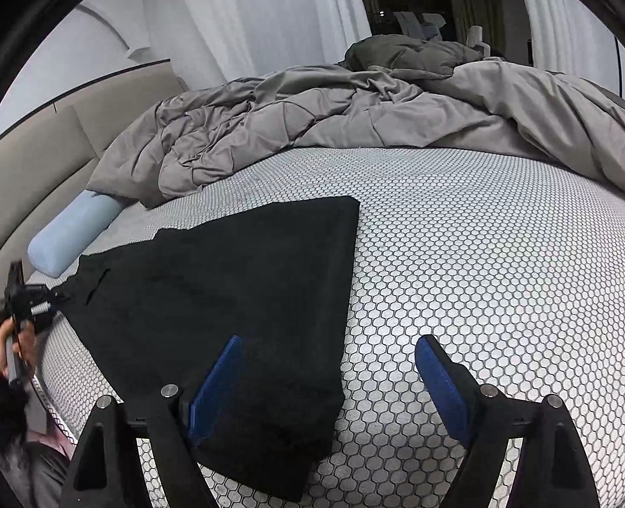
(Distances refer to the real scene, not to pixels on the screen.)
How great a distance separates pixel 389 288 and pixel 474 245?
0.11 m

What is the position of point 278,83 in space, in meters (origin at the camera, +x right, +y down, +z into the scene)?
(-0.105, -0.508, 0.640)

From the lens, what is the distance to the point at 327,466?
0.12 meters

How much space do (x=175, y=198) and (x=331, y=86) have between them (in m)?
0.51

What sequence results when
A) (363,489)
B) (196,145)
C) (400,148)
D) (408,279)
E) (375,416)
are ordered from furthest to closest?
(196,145)
(400,148)
(408,279)
(375,416)
(363,489)

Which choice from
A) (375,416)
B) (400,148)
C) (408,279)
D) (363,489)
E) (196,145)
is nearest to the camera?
(363,489)

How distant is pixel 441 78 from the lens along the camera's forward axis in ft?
1.46

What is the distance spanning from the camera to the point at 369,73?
526mm

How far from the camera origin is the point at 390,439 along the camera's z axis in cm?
12.8

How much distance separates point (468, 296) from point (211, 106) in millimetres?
925

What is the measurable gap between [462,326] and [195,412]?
19.3 cm

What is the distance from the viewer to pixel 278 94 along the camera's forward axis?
2.105 ft

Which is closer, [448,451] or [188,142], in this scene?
[448,451]

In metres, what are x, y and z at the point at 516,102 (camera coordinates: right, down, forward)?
(0.401, -0.319, 0.324)

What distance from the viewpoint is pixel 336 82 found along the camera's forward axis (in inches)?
22.25

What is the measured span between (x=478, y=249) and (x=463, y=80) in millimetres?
456

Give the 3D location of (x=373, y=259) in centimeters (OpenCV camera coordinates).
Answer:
(6.2, 0.5, 25.6)

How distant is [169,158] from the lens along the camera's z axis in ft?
2.15

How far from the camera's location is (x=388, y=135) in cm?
48.7

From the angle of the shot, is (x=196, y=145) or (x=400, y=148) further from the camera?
(x=196, y=145)

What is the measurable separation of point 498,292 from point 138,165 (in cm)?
99.8

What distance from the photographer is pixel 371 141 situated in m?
0.51

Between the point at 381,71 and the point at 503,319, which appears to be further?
the point at 381,71
